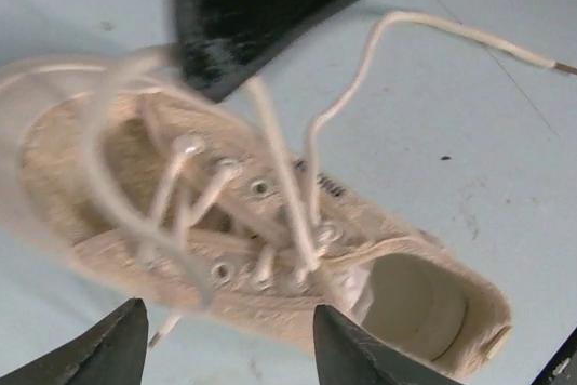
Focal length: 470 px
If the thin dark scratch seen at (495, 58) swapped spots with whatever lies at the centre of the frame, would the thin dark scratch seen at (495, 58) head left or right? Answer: left
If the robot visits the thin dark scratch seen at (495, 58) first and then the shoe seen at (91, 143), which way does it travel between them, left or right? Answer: left
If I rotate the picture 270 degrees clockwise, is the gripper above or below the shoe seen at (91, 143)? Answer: above
